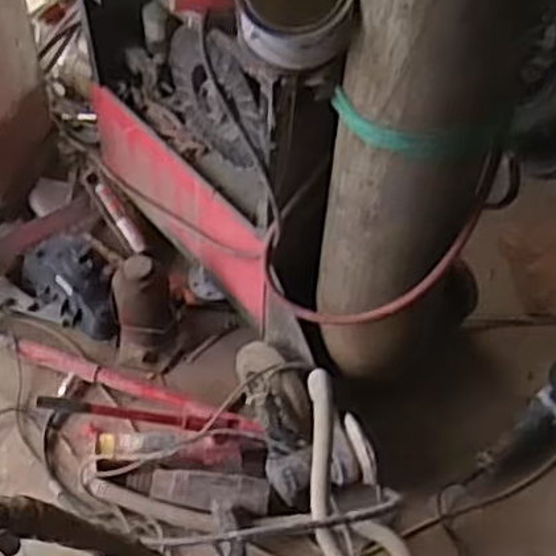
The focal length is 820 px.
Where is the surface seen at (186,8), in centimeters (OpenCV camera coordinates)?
(-13.7, -39.0, 125.2)

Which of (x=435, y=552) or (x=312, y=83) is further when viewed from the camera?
(x=435, y=552)

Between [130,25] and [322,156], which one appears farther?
[130,25]

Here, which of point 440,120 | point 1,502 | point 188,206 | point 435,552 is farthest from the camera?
point 188,206

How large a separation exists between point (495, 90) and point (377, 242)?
277 millimetres

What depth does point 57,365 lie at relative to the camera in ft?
5.606

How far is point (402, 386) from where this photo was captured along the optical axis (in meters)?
1.588

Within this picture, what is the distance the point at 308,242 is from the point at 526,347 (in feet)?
2.136

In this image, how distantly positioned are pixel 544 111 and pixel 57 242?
1.115 metres

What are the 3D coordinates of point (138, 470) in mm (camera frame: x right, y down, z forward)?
(-264, 365, 1517)

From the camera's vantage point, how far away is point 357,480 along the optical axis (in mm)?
1505

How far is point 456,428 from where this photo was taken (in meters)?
1.769

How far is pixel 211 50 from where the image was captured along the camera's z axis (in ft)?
4.302

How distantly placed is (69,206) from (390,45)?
1.092m

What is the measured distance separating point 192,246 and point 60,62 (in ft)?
2.388

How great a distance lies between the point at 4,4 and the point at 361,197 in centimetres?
88.8

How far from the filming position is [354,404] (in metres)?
1.567

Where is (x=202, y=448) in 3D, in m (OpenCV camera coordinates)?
(-0.143, 0.326, 1.553)

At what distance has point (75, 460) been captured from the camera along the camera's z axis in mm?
1582

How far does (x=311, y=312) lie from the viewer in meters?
1.512

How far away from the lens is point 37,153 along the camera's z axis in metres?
1.909

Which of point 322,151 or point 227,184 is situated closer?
point 322,151

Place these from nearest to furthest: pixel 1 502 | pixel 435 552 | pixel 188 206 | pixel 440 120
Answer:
1. pixel 1 502
2. pixel 440 120
3. pixel 435 552
4. pixel 188 206
